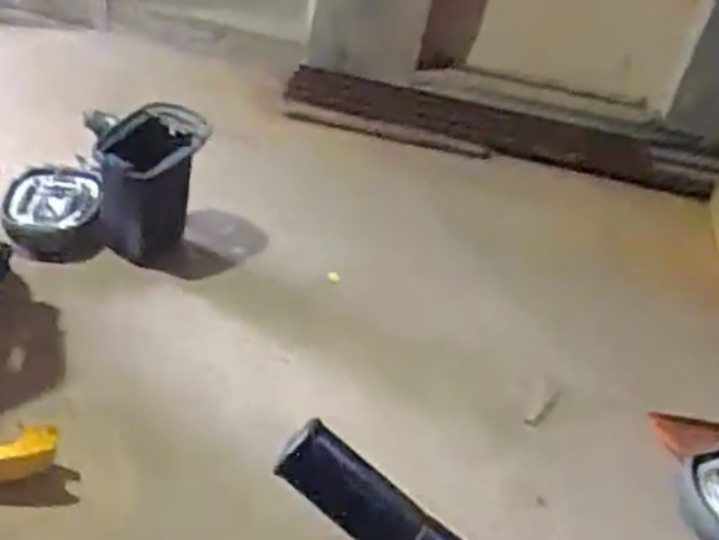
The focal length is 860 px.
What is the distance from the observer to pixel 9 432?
5.650 ft

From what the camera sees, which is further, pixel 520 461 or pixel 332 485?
pixel 520 461

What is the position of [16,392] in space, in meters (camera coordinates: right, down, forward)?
(-0.878, 0.319, 2.113)

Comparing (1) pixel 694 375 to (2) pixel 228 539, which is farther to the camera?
(1) pixel 694 375

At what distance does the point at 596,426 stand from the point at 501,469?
237mm

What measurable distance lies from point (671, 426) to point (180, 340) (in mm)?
1192

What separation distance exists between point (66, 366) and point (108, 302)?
208 millimetres

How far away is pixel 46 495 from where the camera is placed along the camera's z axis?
1753 millimetres

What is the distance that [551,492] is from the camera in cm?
204.0

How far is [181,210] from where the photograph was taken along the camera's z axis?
230.6cm

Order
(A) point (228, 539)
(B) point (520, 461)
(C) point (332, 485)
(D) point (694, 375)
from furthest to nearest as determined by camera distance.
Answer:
(D) point (694, 375) > (B) point (520, 461) > (A) point (228, 539) > (C) point (332, 485)

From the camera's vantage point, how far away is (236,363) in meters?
2.270

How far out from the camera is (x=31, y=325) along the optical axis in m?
2.163

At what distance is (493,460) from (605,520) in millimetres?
259

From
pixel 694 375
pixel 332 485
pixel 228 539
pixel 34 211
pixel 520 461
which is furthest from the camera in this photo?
pixel 694 375

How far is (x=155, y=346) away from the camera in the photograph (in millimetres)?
2261

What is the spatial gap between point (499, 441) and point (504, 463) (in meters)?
0.054

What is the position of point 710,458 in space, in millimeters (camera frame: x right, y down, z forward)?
(742, 405, 2030)

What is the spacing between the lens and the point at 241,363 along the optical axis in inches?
89.53

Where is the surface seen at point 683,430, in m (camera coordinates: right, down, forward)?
(0.710, 0.359, 2.099)

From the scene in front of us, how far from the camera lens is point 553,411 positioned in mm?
2150

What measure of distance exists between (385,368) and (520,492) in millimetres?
438

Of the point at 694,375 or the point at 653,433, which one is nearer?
the point at 653,433
